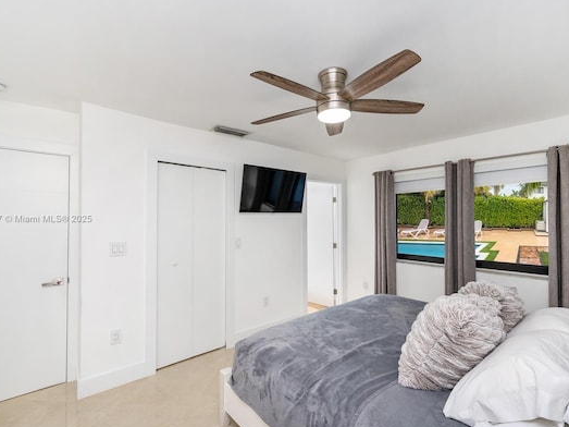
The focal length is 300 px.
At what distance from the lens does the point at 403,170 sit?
13.3ft

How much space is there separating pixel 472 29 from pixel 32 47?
244 centimetres

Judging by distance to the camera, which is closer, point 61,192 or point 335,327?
point 335,327

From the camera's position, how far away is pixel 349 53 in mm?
1775

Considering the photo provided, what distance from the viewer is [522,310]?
1.87 meters

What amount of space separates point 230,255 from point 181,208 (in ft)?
2.48

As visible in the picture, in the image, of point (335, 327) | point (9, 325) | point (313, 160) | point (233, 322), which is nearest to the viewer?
point (335, 327)

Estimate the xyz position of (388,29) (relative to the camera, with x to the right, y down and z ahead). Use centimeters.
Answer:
(54, -95, 156)

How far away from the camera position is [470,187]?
3.31 meters

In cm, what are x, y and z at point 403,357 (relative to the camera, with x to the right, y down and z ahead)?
(59, 71, 145)

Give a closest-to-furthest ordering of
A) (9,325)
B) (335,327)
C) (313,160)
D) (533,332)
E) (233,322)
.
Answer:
(533,332) < (335,327) < (9,325) < (233,322) < (313,160)

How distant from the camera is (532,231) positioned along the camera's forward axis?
3.06m

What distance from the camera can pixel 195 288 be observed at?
130 inches

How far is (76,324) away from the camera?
2.74 m

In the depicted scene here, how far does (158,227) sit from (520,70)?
3.21m

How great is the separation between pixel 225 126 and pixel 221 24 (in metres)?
1.65

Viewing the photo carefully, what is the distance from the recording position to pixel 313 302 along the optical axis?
519 centimetres

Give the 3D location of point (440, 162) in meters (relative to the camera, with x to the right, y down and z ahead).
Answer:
(1.95, -0.63, 3.70)

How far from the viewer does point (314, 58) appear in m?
1.84

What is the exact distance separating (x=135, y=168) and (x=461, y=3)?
8.96 ft

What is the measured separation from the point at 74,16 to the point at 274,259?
2997 mm

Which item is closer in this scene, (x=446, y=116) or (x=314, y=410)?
(x=314, y=410)

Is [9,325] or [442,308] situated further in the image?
[9,325]
